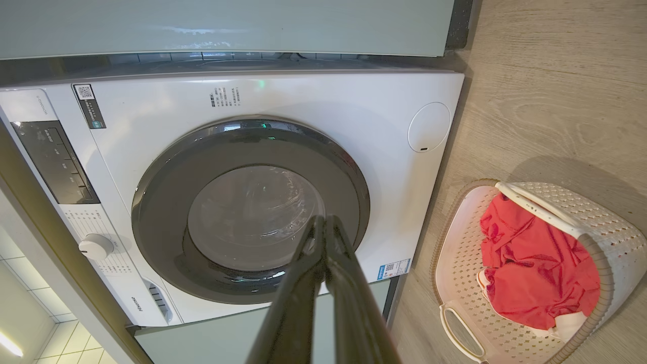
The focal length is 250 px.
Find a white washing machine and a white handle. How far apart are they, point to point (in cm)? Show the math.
White washing machine: pixel (189, 155), depth ~ 41.4 cm
White handle: pixel (538, 206), depth ~ 27.9 cm
Gap across the image ~ 47.4 cm
Depth gap = 41.4 - 27.9 = 13.5 cm
Straight-line distance = sqrt(gap across the image**2 + depth gap**2) = sqrt(47.4**2 + 13.5**2) = 49.3 cm
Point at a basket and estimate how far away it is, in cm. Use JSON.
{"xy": [596, 219], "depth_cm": 29.0}
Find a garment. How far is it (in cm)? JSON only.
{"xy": [542, 276], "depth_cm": 36.2}
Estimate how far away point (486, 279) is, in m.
0.485
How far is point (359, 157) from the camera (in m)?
0.537
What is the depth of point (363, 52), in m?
0.455
